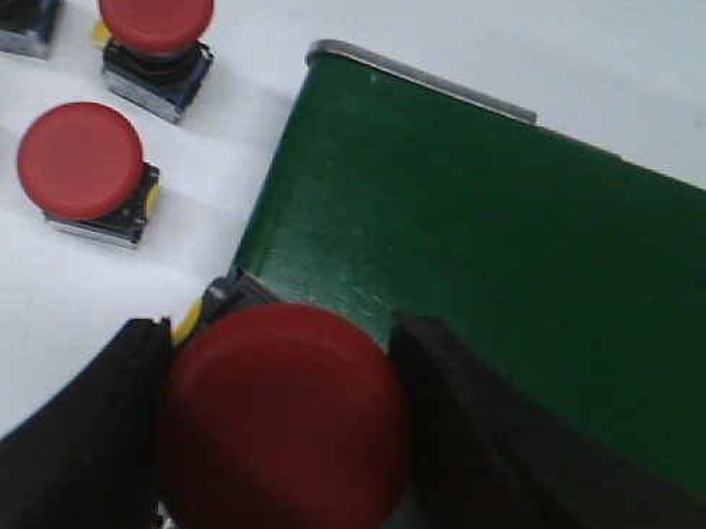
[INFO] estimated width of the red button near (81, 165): 0.037 m
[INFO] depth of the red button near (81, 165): 0.219 m
